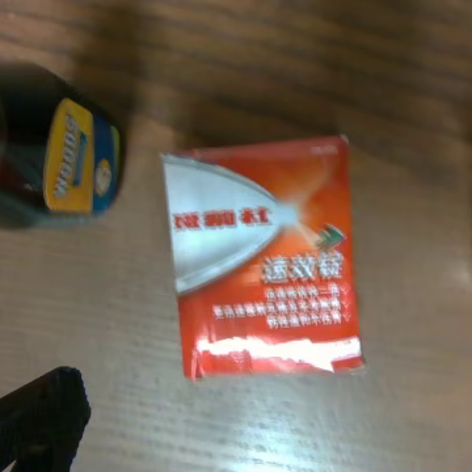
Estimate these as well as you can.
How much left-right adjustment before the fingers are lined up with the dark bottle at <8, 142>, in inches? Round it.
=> left: 3 in
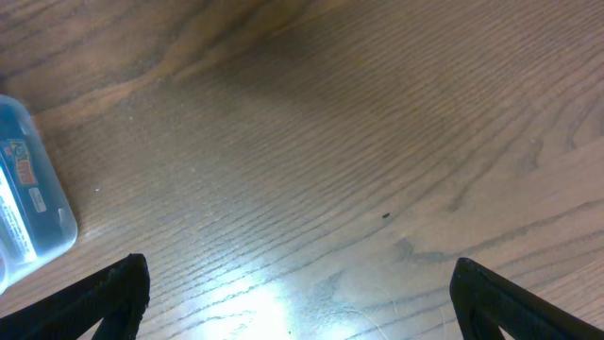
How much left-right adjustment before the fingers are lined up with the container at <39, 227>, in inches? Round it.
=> left: 6 in
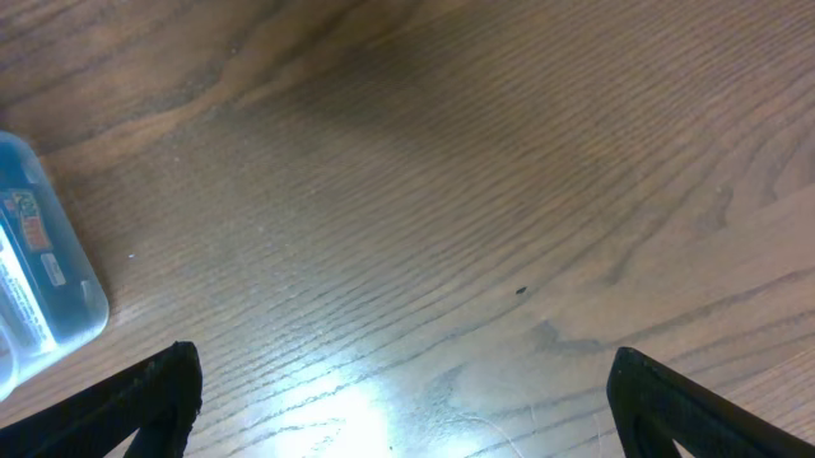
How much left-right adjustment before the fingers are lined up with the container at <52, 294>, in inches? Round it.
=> left: 6 in
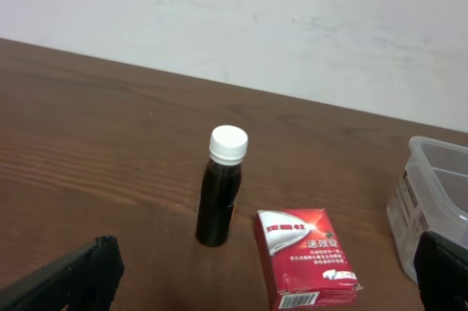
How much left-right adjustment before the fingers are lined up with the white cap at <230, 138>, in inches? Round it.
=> left: 1 in
